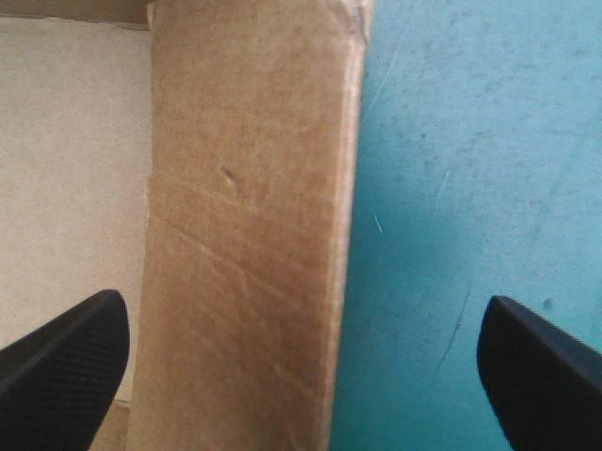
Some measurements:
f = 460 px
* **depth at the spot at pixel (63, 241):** 222mm
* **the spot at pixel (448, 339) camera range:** 203mm
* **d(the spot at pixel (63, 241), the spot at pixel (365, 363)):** 152mm
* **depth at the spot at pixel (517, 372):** 104mm
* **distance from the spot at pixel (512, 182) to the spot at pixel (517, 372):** 108mm
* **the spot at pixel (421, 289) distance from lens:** 202mm
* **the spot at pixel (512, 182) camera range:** 193mm
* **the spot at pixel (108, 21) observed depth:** 207mm
